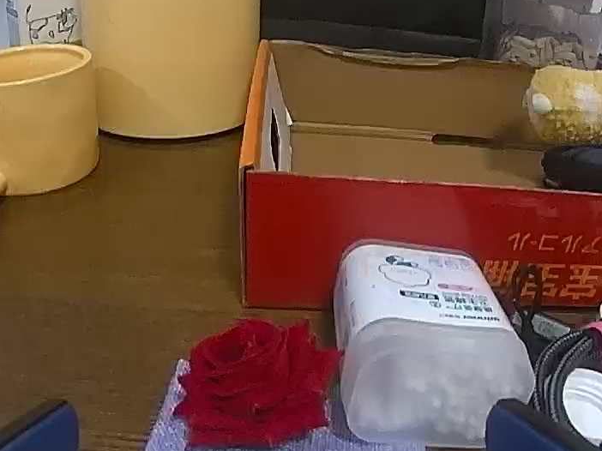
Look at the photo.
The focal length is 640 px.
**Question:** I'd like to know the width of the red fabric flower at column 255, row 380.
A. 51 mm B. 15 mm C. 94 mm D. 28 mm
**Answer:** A.

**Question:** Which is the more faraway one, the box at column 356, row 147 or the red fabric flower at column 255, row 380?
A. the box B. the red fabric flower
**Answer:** A.

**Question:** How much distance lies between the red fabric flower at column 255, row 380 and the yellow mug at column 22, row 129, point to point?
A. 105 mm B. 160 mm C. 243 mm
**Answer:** C.

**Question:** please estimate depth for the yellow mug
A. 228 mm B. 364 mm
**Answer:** B.

